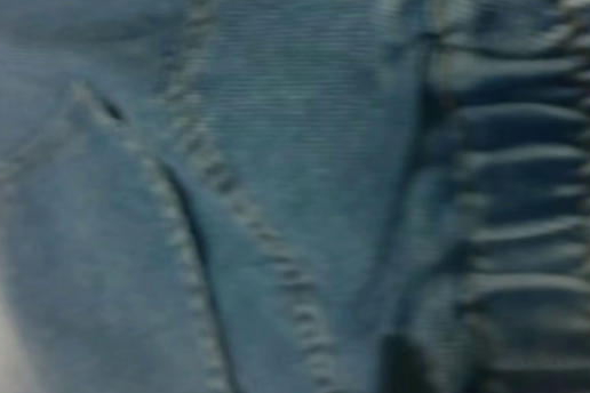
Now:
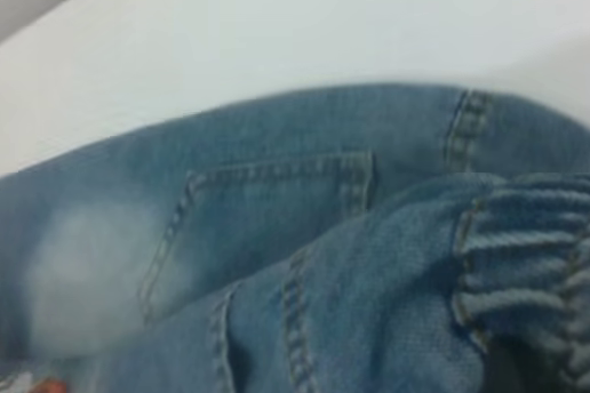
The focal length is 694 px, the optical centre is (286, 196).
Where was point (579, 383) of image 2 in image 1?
on the gripper
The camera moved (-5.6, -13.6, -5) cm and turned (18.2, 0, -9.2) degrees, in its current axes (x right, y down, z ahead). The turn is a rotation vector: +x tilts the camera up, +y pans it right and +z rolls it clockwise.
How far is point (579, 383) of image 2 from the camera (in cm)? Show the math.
In image 1: it moves with the camera, so can't triangulate
Depth: about 10.6 cm
